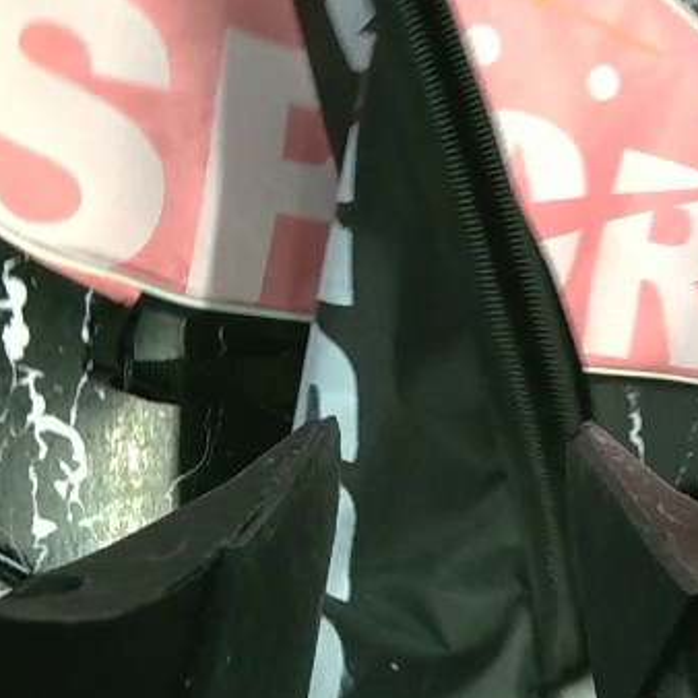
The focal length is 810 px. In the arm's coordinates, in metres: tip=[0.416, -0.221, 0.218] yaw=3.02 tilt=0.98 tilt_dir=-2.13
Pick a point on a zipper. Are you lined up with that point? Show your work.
Zipper: at (521, 310)
Going straight down, the gripper lands at: (184, 373)
Offset right in the image ≈ 0.037 m
Offset up in the image ≈ 0.025 m
Image right, in the arm's axes = (cos(yaw), sin(yaw)) = (cos(3.02), sin(3.02)) = (-0.993, 0.121)
Image up, in the arm's axes = (-sin(yaw), cos(yaw)) = (-0.121, -0.993)
Move = offset right · image right + offset up · image up = 0.037 · (-0.993, 0.121) + 0.025 · (-0.121, -0.993) = (-0.040, -0.020) m
Target = tip + move = (0.416, -0.221) + (-0.040, -0.020) = (0.376, -0.241) m
Length of the move = √((-0.040)² + (-0.020)²) = 0.045 m
Lined up (within 0.02 m)? 0.045 ≥ 0.02, so no
